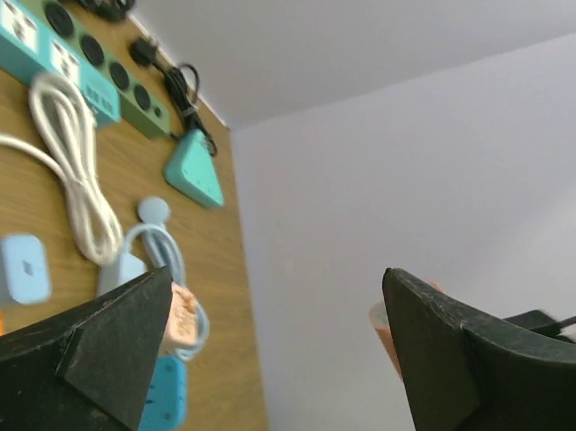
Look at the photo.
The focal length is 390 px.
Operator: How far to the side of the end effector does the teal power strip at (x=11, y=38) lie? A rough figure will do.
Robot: 22 cm left.
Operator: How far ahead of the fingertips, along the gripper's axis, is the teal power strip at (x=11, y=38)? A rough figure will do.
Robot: 24 cm.
